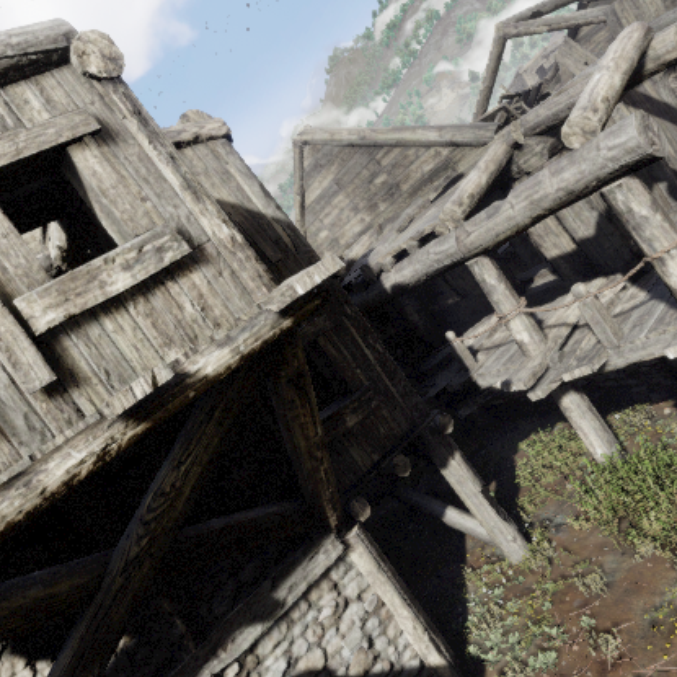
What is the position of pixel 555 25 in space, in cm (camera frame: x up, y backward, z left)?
(941, -1679, -641)

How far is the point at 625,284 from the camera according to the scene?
9.03 metres

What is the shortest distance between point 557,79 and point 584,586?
12809 mm

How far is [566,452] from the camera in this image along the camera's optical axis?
9503mm

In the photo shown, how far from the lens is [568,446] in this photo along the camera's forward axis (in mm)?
10068

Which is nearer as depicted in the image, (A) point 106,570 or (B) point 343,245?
(A) point 106,570

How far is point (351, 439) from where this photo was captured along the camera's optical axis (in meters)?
7.31

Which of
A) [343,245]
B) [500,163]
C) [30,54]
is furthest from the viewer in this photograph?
[343,245]

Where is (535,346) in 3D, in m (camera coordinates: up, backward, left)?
(-0.14, -8.50, -3.01)

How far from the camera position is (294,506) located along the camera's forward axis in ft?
19.9

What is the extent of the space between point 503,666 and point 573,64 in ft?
43.7

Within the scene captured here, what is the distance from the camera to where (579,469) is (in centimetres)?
967

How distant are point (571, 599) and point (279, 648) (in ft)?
13.2

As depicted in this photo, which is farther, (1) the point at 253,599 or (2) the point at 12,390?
(1) the point at 253,599

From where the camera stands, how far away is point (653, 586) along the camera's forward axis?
22.4 feet

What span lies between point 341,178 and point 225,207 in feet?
21.0

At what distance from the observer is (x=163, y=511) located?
168 inches

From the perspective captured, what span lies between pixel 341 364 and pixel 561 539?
174 inches

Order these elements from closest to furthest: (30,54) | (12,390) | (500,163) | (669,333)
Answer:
(12,390) < (30,54) < (669,333) < (500,163)

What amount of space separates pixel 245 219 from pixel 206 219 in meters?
2.94

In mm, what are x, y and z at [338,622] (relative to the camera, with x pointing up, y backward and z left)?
(-3474, -6341, 24)

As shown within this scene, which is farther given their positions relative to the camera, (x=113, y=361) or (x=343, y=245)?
(x=343, y=245)

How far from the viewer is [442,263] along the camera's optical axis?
9.09 meters
